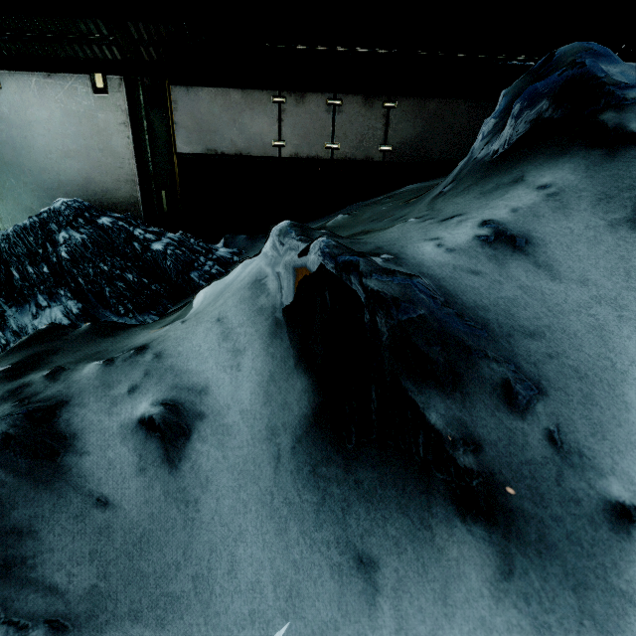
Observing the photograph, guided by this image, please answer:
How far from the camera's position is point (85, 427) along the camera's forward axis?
1.17m

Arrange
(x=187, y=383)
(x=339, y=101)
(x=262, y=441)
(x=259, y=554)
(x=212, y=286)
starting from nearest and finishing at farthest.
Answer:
(x=259, y=554), (x=262, y=441), (x=187, y=383), (x=212, y=286), (x=339, y=101)

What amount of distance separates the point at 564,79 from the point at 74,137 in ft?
13.1

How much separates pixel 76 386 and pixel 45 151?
10.6 feet

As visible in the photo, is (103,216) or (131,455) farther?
(103,216)

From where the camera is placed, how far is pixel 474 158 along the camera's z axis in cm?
178

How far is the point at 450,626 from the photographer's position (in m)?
0.74

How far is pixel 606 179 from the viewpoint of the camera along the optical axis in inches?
44.1

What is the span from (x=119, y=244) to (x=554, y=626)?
307 cm

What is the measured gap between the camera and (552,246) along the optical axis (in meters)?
1.09

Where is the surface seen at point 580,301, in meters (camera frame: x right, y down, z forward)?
(0.80, -0.05, 0.97)

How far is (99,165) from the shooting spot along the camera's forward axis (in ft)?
10.6

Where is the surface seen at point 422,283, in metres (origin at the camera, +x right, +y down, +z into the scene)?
(0.31, -0.10, 0.94)

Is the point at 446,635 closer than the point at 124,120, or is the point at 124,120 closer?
the point at 446,635

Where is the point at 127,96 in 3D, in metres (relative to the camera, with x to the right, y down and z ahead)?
(-1.82, -2.11, 3.03)

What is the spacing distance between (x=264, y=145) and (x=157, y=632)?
3467 millimetres

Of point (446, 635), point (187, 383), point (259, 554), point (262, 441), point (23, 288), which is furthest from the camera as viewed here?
point (23, 288)

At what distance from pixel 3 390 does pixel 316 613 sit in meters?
1.42

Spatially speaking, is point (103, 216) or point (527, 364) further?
point (103, 216)

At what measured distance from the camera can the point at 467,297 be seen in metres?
1.01

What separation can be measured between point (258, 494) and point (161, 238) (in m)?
2.37

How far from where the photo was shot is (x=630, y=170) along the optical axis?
109 cm

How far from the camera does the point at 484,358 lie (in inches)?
34.5
